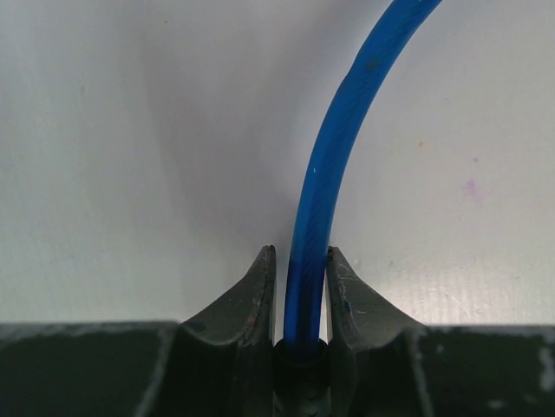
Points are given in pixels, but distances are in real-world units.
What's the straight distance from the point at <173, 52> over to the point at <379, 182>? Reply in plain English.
Somewhere around 9.2 centimetres.

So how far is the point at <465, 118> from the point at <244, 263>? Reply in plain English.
They're about 10.5 centimetres apart.

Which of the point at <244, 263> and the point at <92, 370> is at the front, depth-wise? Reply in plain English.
It's the point at <92, 370>.

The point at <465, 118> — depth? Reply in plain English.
It's about 14.1 centimetres away.

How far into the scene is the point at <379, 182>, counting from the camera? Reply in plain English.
Approximately 14.6 centimetres.

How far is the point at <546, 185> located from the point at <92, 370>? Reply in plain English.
Roughly 17.0 centimetres in a straight line.

